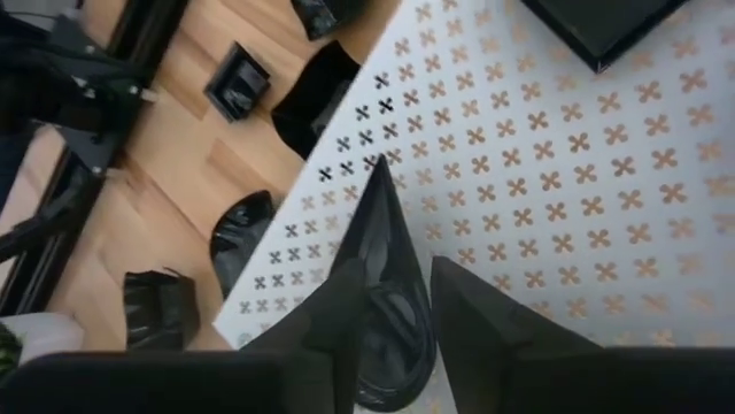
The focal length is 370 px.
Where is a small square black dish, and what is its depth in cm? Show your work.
Pixel: (238, 85)
Opposite edges: (218, 109), (254, 61)
Span in pixels = sqrt((254 - 218)^2 + (109 - 61)^2) = 60 px
Actual span: about 5.9 cm
Distance = focal length * actual span / span in pixels = 370 * 5.9 / 60 = 36.4 cm
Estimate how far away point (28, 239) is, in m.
0.436
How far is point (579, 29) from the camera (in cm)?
11.6
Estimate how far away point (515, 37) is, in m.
0.137
